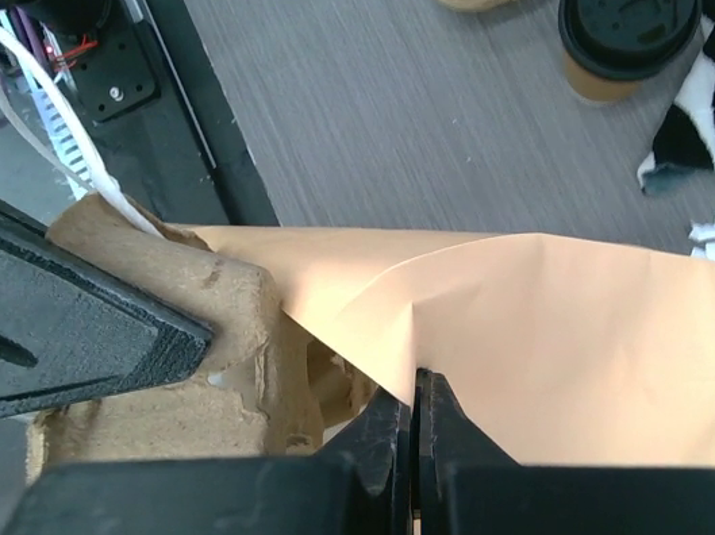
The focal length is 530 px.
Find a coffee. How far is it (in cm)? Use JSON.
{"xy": [621, 39], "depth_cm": 32.9}
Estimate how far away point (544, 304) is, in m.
0.189
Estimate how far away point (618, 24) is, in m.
0.330
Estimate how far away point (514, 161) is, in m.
0.442
